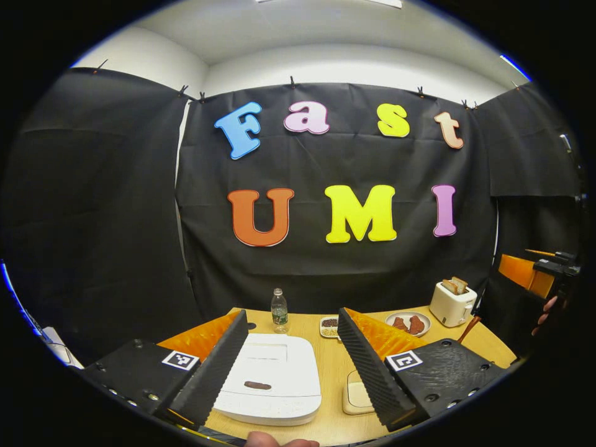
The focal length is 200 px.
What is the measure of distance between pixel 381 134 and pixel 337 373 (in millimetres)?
1114

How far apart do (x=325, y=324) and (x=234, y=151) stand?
3.245ft

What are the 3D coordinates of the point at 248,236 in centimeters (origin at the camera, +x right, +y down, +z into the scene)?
(-23.2, 7.1, 90.9)

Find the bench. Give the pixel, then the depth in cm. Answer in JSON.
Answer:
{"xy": [333, 372], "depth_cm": 40.7}

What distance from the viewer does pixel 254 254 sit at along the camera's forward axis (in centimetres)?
90.5

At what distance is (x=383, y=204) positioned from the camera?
857 millimetres

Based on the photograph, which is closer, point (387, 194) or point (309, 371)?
point (309, 371)

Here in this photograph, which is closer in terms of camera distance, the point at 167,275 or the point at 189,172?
the point at 167,275

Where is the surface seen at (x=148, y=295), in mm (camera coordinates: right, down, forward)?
(-665, 361, 637)

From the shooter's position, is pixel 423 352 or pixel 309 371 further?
pixel 309 371

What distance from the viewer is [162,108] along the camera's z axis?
68.5 centimetres

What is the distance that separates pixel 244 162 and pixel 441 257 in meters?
1.127

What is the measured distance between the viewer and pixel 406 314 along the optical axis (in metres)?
0.660

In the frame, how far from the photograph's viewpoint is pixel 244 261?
900 mm

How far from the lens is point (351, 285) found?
876 millimetres

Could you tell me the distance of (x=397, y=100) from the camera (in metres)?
0.780

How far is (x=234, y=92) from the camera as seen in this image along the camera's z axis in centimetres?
88.3

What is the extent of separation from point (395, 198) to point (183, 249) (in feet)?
3.583
